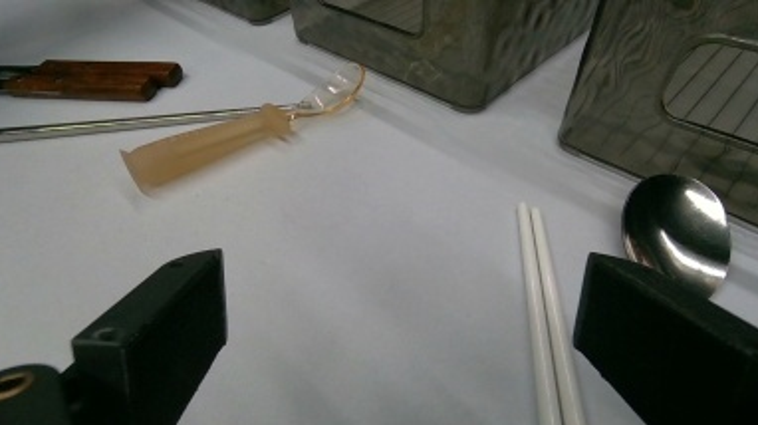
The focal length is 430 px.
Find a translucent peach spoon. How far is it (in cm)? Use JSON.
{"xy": [165, 159], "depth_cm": 20.0}
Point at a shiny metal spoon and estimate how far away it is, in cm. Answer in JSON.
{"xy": [677, 233], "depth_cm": 15.0}
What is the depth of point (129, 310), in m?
0.065
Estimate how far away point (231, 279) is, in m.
0.167
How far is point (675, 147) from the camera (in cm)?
16.7
